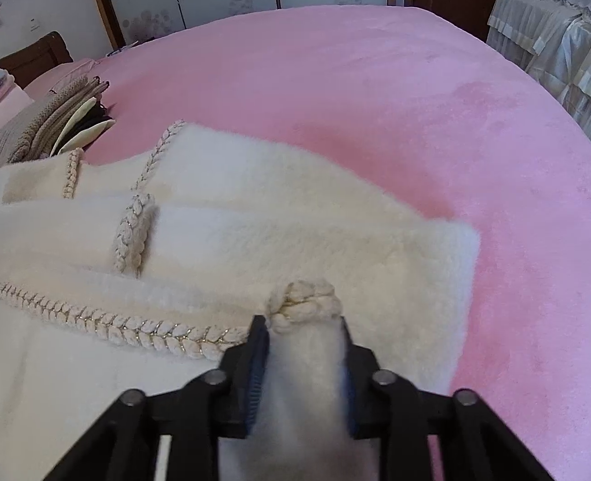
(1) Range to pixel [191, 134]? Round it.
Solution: Approximately 22 cm.
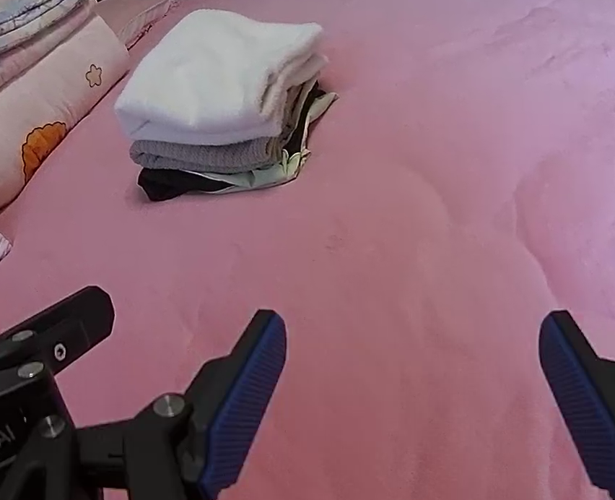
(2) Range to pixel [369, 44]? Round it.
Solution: Approximately 85 cm.
